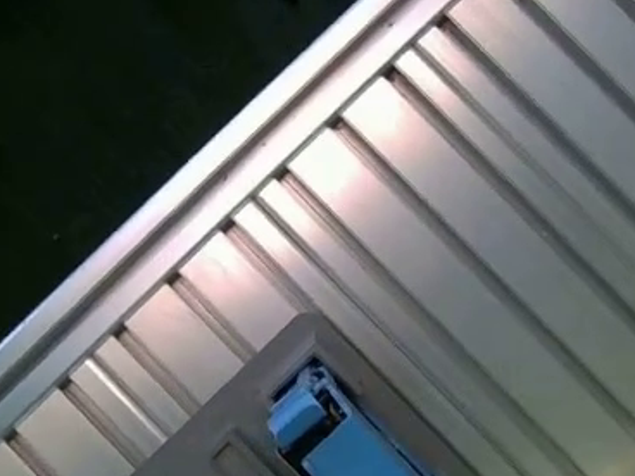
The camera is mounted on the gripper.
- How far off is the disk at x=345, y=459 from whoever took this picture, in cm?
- 19.8cm
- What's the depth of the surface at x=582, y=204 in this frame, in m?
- 0.365m
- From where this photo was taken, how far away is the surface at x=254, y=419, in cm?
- 34.4cm
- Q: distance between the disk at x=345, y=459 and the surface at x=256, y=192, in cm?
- 19.5cm
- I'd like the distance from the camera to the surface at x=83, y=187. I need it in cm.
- 116.7cm
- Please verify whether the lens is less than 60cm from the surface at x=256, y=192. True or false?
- true
